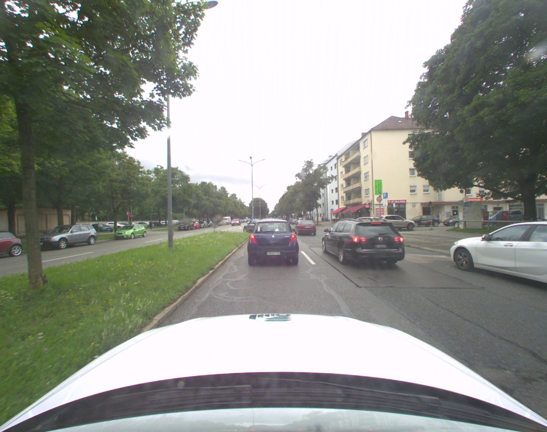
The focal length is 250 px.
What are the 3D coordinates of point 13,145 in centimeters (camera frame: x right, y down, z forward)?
(-502, -135, 477)

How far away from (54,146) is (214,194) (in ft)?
196

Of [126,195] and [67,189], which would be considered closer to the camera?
[67,189]

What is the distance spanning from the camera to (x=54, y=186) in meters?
23.2

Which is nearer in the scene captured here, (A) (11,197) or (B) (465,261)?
(B) (465,261)

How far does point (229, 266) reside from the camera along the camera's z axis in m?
7.97

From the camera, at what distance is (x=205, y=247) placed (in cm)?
1109

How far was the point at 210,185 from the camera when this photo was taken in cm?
6902

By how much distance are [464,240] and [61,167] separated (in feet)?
83.1

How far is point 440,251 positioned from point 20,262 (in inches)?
711

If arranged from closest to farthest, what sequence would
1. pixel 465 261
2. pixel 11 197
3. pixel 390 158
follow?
1. pixel 465 261
2. pixel 11 197
3. pixel 390 158

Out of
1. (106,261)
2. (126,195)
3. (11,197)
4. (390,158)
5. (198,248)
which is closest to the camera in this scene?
(106,261)

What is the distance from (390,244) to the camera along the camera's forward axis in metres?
7.08

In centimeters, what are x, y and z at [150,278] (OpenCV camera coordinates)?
(-276, 138, 560)

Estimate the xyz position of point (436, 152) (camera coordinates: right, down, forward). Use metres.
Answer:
(11.00, -4.21, 17.51)

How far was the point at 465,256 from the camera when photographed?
7.48 meters

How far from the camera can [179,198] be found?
42207mm

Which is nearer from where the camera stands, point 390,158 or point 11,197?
point 11,197

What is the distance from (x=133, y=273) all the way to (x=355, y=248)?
5.79 m

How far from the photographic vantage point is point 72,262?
25.8ft

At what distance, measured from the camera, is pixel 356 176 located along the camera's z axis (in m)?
49.9

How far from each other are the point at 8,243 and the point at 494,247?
67.1 feet

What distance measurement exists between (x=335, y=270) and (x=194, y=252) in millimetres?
5278
